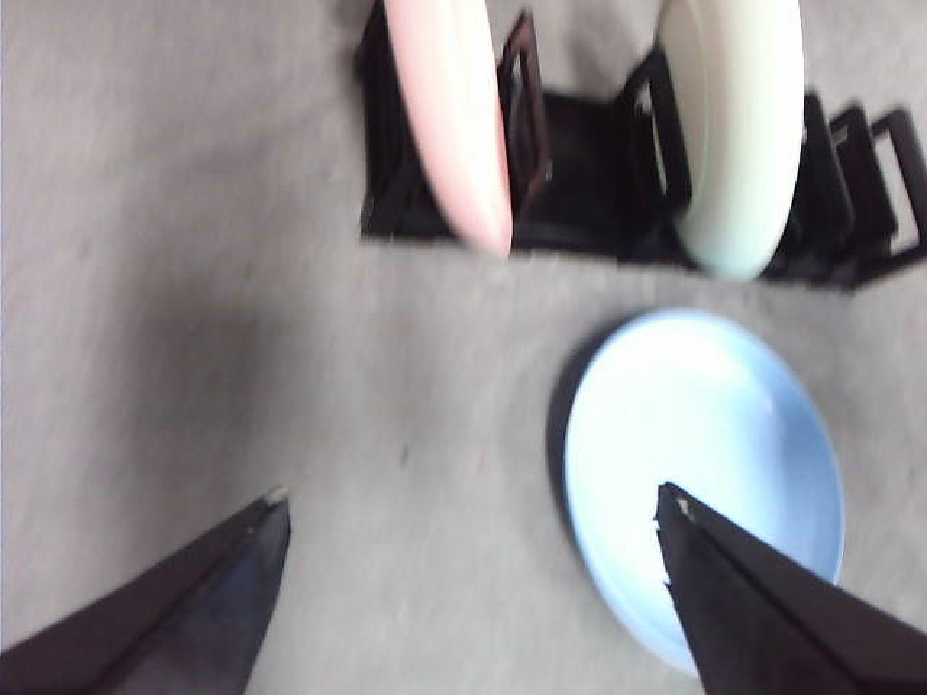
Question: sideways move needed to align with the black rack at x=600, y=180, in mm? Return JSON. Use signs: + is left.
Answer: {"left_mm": -82}

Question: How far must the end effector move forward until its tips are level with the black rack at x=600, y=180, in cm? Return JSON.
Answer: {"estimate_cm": 34}

